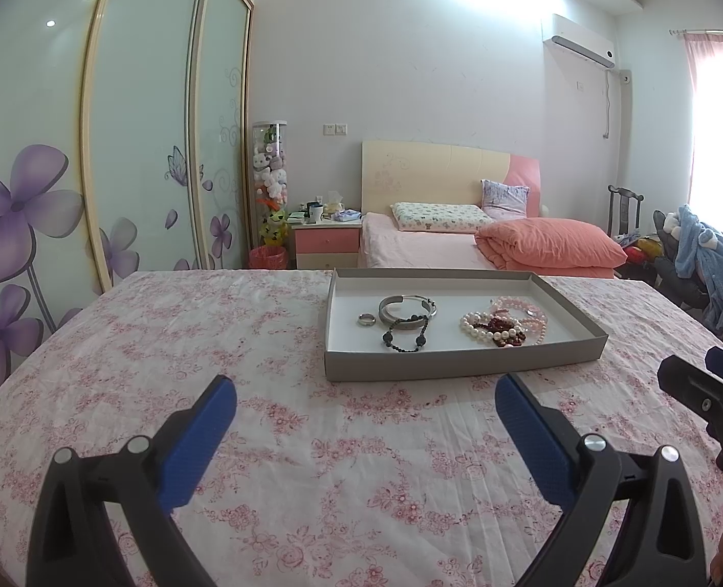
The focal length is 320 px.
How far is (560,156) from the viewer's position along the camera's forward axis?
221.5 centimetres

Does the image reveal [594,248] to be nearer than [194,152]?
Yes

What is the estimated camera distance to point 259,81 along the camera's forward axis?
1901 millimetres

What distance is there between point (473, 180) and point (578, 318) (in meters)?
2.179

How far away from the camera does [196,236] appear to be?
1509mm

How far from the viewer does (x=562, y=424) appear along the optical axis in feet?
0.217

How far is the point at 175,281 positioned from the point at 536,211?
261.5 cm

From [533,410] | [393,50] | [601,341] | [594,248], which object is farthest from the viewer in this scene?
[393,50]

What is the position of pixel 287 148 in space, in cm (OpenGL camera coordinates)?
(-56.4, 109.4, -215.3)

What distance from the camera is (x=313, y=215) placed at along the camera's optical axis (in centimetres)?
212.4

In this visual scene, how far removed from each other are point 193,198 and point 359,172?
1278 mm

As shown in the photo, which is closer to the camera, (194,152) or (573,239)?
(573,239)

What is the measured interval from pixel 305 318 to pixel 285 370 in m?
0.104

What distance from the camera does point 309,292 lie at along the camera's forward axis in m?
0.462

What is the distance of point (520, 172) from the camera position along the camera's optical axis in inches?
87.04

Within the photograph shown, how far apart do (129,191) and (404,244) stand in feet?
4.531

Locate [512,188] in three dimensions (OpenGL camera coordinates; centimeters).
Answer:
(118.5, 82.7, -217.4)

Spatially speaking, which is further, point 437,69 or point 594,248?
point 437,69

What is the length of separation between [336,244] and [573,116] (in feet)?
8.091

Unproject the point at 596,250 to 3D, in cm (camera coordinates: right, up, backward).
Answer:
(112.5, 20.5, -118.6)

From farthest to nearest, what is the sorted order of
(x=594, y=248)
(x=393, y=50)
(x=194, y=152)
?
(x=393, y=50) > (x=194, y=152) > (x=594, y=248)

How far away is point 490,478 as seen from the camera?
185mm

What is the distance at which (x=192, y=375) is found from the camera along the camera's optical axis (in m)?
0.281
